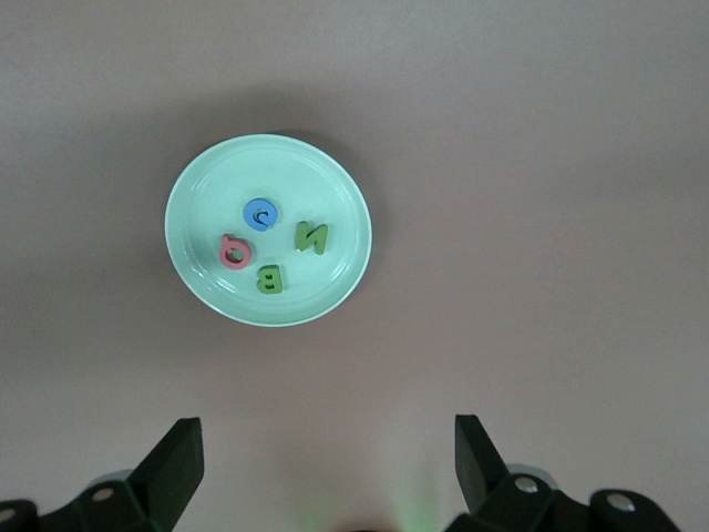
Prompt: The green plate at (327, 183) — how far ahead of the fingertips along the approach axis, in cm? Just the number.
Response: 26.6

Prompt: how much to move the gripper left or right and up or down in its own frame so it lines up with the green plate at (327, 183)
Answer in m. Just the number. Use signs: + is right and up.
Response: (-0.015, 0.111)

